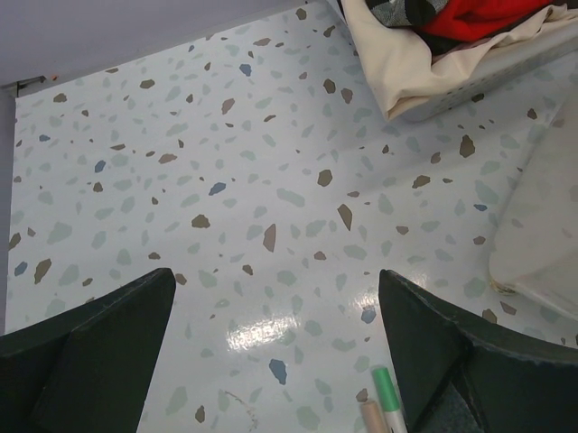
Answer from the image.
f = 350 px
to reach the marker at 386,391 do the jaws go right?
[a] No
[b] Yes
[b]
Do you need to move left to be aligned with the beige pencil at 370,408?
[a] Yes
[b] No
[b]
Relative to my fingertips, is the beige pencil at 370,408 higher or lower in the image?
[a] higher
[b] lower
[b]
